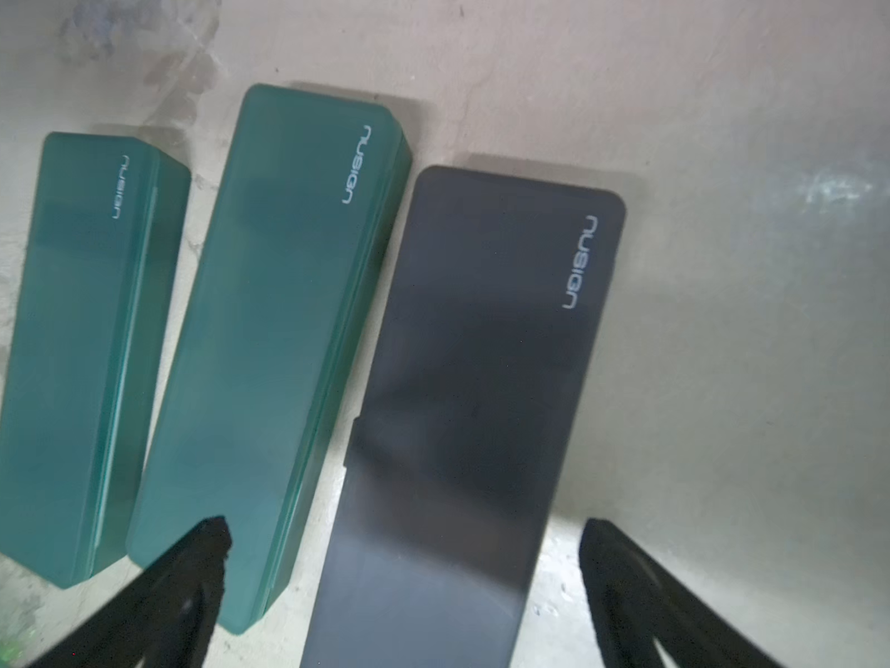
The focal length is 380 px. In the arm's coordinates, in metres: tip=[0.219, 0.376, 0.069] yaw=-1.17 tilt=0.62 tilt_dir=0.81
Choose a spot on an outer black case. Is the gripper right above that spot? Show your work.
Outer black case: at (456, 451)
Spot straight below the gripper: (433, 501)
Error right in the picture ≈ 0.008 m
Error up in the picture ≈ 0.016 m
Picture right, in the arm's axes = (cos(yaw), sin(yaw)) = (cos(-1.17), sin(-1.17)) = (0.390, -0.921)
Picture up, in the arm's axes = (-sin(yaw), cos(yaw)) = (0.921, 0.390)
Move = error right · picture right + error up · picture up = 0.008 · (0.390, -0.921) + 0.016 · (0.921, 0.390) = (0.018, -0.001) m
Target = tip + move = (0.219, 0.376) + (0.018, -0.001) = (0.237, 0.375) m
Length of the move = √(0.018² + (-0.001)²) = 0.018 m
Lined up (within 0.02 m)? 0.018 < 0.02, so yes
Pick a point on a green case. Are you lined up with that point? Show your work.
Green case: at (111, 191)
Spot straight below the gripper: (433, 501)
Error right in the picture ≈ -0.151 m
Error up in the picture ≈ 0.118 m
Picture right, in the arm's axes = (cos(yaw), sin(yaw)) = (cos(-1.17), sin(-1.17)) = (0.390, -0.921)
Picture up, in the arm's axes = (-sin(yaw), cos(yaw)) = (0.921, 0.390)
Move = error right · picture right + error up · picture up = -0.151 · (0.390, -0.921) + 0.118 · (0.921, 0.390) = (0.050, 0.185) m
Target = tip + move = (0.219, 0.376) + (0.050, 0.185) = (0.269, 0.561) m
Length of the move = √(0.050² + 0.185²) = 0.192 m
Lined up (within 0.02 m)? 0.192 ≥ 0.02, so no
